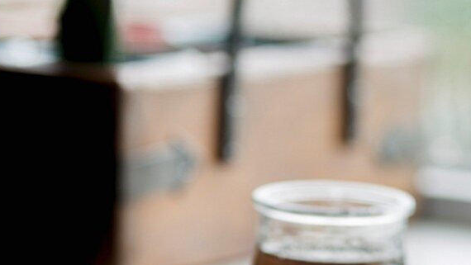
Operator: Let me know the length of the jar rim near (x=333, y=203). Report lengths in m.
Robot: Approx. 0.077 m.
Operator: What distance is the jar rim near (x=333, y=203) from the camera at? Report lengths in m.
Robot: Approx. 0.932 m.
